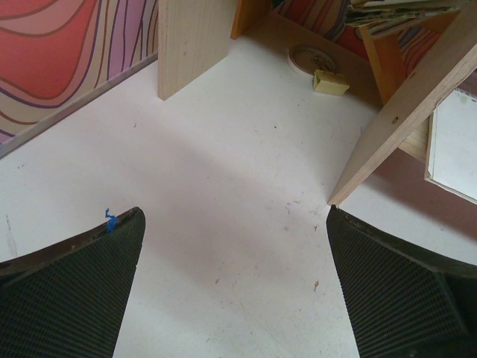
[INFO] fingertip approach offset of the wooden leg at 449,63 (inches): 4.7
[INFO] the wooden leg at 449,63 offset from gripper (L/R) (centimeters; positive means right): +15.7
